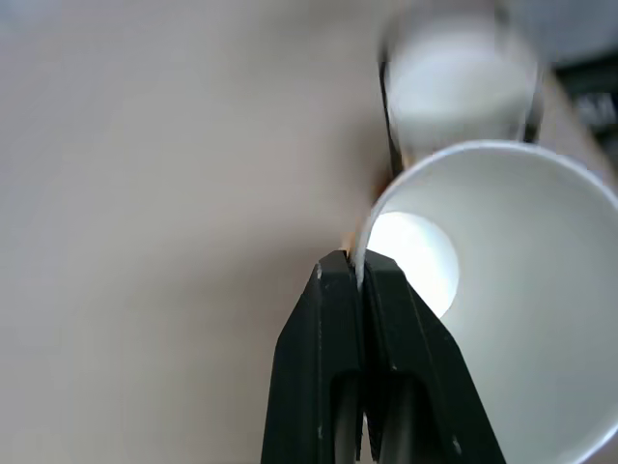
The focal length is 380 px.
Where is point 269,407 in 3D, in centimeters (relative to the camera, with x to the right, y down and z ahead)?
(-0.6, 2.7, 5.8)

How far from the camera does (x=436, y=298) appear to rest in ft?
0.484

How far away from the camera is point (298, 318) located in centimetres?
6.8

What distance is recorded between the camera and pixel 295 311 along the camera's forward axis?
70 millimetres

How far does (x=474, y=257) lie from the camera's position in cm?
13.9

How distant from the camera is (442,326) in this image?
65 mm

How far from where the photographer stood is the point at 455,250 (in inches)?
5.71

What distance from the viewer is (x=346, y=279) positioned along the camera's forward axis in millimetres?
73

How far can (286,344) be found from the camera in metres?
0.064

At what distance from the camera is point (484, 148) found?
78 mm
